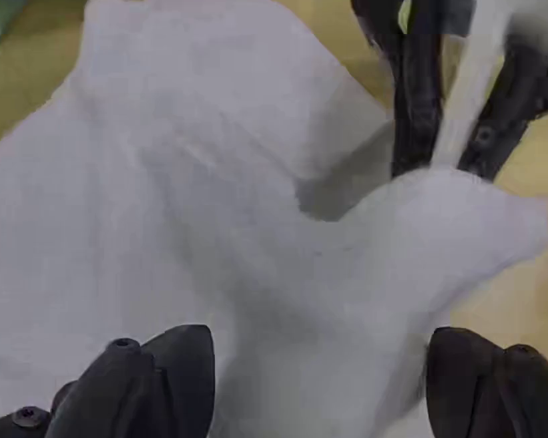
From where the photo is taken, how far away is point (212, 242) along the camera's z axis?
0.239 m

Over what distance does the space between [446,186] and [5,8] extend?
680 millimetres

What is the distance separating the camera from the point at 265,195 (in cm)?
24.3

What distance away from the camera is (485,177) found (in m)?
0.106

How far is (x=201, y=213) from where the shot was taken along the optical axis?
9.78 inches

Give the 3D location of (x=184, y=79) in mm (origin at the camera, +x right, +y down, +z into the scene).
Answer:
(-76, -113, 297)

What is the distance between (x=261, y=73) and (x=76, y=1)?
0.370 metres

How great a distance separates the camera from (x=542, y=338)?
177 millimetres

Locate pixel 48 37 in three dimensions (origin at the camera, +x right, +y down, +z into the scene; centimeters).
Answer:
(-31.2, -22.8, 41.8)

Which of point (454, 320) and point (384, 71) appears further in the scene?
point (384, 71)

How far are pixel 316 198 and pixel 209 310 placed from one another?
94 mm

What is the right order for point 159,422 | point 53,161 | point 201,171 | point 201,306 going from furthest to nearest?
point 53,161, point 201,171, point 201,306, point 159,422

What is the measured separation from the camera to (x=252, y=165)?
25.3 centimetres

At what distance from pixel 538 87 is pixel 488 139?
1.00 inches

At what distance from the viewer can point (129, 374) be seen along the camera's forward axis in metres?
0.083

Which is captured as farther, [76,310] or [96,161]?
[96,161]

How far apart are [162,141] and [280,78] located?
0.102 m

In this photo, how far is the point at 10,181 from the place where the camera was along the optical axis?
12.05 inches

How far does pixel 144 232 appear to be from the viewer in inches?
9.98

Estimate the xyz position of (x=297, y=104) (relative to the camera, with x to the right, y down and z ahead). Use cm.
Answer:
(1.6, -8.2, 26.5)

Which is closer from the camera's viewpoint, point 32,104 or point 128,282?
point 128,282

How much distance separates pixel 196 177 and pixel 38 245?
0.145 meters

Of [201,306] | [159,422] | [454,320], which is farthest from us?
[201,306]
